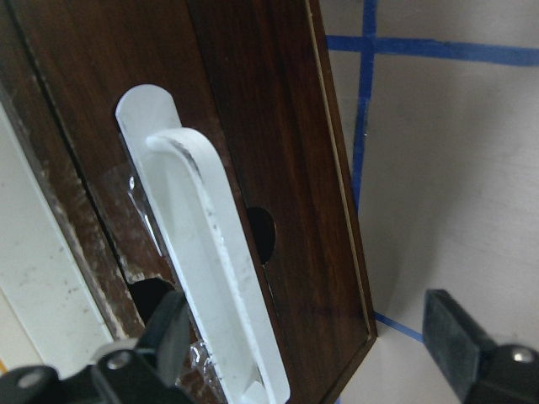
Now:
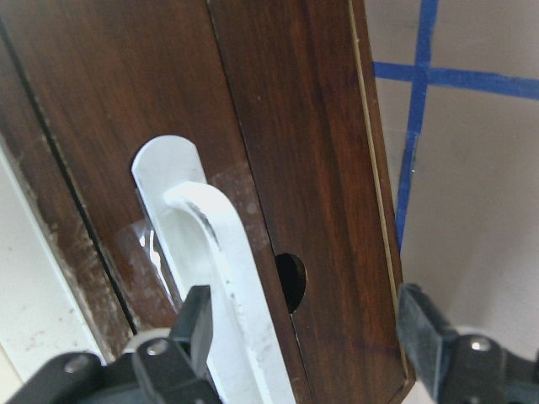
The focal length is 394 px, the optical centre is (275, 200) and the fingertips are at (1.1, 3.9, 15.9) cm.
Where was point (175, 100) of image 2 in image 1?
[152, 53]
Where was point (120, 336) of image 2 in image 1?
[109, 273]
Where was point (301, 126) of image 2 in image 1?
[265, 89]
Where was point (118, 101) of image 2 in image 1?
[100, 49]
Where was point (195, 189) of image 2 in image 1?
[177, 131]
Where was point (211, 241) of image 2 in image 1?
[194, 175]
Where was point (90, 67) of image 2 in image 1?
[75, 16]
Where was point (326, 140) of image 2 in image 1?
[287, 103]
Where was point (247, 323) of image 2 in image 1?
[229, 253]
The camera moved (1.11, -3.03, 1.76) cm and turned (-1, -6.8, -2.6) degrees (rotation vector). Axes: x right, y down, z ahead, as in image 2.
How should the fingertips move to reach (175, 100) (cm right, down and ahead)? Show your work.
Match in image 1: (152, 53)
Lens distortion: small
Corrected for the turn = (152, 53) rotated by (1, 6.8, 2.6) degrees = (208, 45)
Disparity in y = 45 − 100 = -55 px
Pixels from centre = 45 − 200 = -155 px
Depth = (focal length × move down − pixels from centre × move ahead) ÷ disparity = (394 × (-3.03) − (-155) × 1.76) ÷ (-55) = (-1193.82 − (-272.8)) ÷ (-55) = -921.02 ÷ (-55) = 16.7 cm
Right of the camera = (x − centre x) × depth ÷ focal length = (175 − 275) × 16.7 ÷ 394 = -4.2 cm
Down from the camera = (y − centre y) × depth ÷ focal length = (100 − 200) × 16.7 ÷ 394 = -4.2 cm
From the fingertips = (right, down, depth) − fingertips = (-4.2, -4.2, 16.7) − (1.1, 3.9, 15.9) = (-5.3, -8.1, 0.8) cm
Between the fingers? no
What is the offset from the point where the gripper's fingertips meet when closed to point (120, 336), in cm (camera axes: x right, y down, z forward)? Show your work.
Match in image 1: (109, 273)
Lens distortion: small
Corrected for the turn = (109, 273) rotated by (1, 6.8, 2.6) degrees = (159, 257)
Disparity in y = 257 − 336 = -79 px
Pixels from centre = 257 − 200 = 57 px
Depth = (focal length × move down − pixels from centre × move ahead) ÷ disparity = (394 × (-3.03) − 57 × 1.76) ÷ (-79) = (-1193.82 − 100.32) ÷ (-79) = -1294.14 ÷ (-79) = 16.4 cm
Right of the camera = (x − centre x) × depth ÷ focal length = (120 − 275) × 16.4 ÷ 394 = -6.5 cm
Down from the camera = (y − centre y) × depth ÷ focal length = (336 − 200) × 16.4 ÷ 394 = 5.7 cm
From the fingertips = (right, down, depth) − fingertips = (-6.5, 5.7, 16.4) − (1.1, 3.9, 15.9) = (-7.6, 1.8, 0.5) cm
Between the fingers? no
